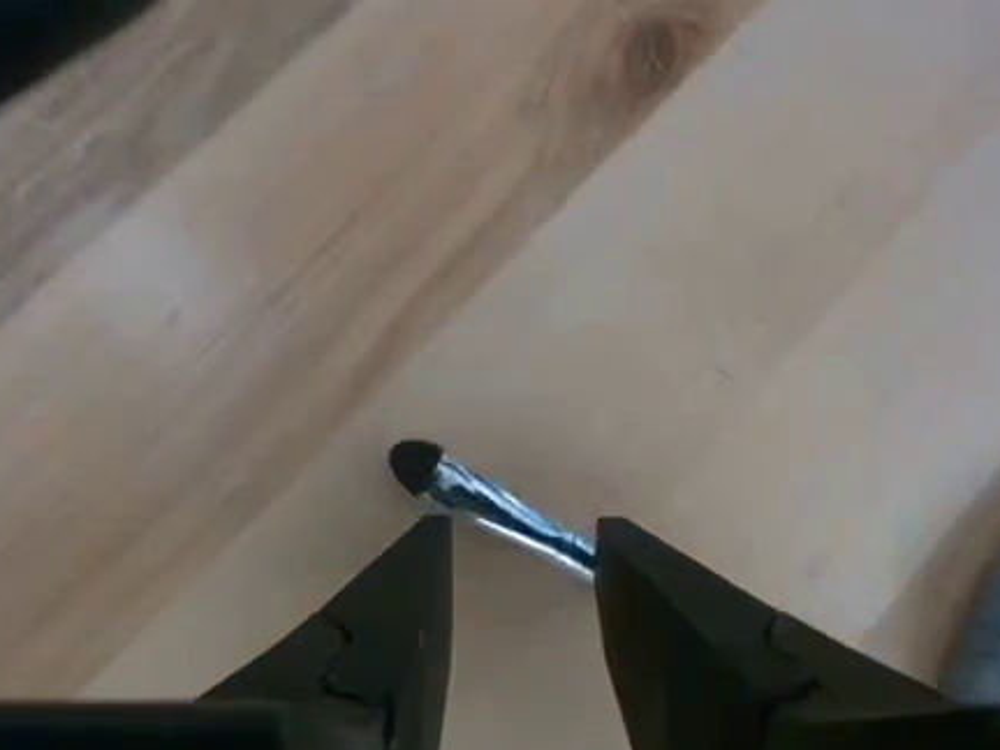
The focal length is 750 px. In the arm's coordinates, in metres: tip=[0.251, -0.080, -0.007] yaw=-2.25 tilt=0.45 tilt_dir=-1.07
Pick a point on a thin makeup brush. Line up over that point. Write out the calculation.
Thin makeup brush: pixel (491, 503)
Where the gripper would land: (515, 548)
Offset right in the image ≈ -0.004 m
Offset up in the image ≈ 0.007 m
Image right, in the arm's axes = (cos(yaw), sin(yaw)) = (cos(-2.25), sin(-2.25)) = (-0.628, -0.778)
Image up, in the arm's axes = (-sin(yaw), cos(yaw)) = (0.778, -0.628)
Move = offset right × image right + offset up × image up = -0.004 × (-0.628, -0.778) + 0.007 × (0.778, -0.628) = (0.008, -0.001) m
New position = tip + move = (0.251, -0.080) + (0.008, -0.001) = (0.259, -0.081) m
Distance to move = √(0.008² + (-0.001)²) = 0.008 m
Lined up before moving (within 0.02 m)? 0.008 < 0.02, so yes
